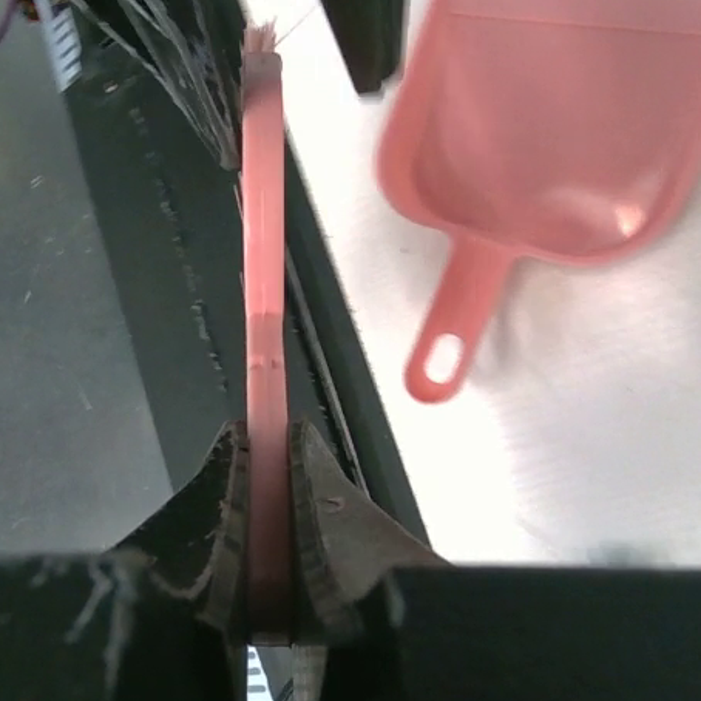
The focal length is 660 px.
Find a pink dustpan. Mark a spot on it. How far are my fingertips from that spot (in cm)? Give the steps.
Where the fingertips would meet: pixel (266, 434), depth ≈ 14.9 cm
Pink dustpan: pixel (565, 93), depth ≈ 30.7 cm
Forward = object depth − fingertip depth = 30.7 − 14.9 = 15.8 cm
Right of the fingertips ≈ 13.9 cm
Down from the fingertips ≈ -14.0 cm
Total distance = √(forward² + right² + down²) = √(15.8² + 13.9² + (-14.0)²) = 25.3 cm
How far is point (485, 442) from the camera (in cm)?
33.4
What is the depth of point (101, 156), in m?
0.477
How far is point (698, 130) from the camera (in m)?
0.279
